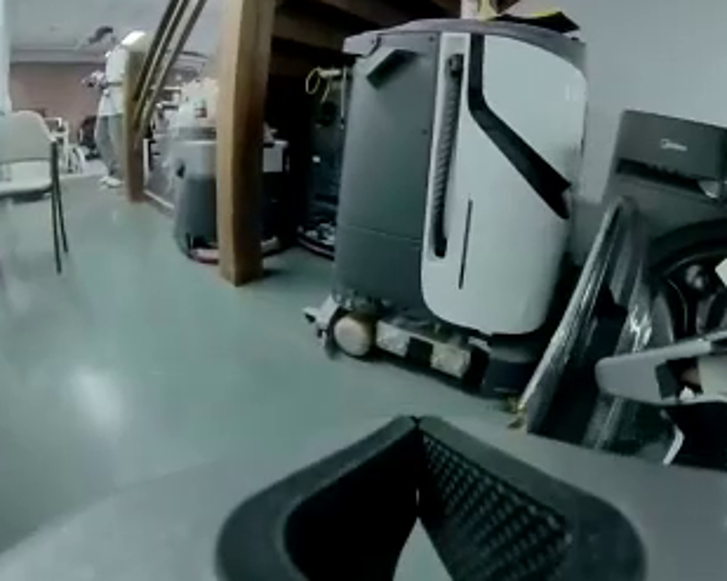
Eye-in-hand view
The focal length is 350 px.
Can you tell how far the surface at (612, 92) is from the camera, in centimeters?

about 139.9cm

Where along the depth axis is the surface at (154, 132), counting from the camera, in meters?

about 2.485m

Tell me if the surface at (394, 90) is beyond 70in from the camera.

no

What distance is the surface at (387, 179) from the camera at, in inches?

about 37.5in

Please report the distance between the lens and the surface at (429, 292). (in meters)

about 0.979m

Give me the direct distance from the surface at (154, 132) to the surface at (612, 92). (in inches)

about 125.0in

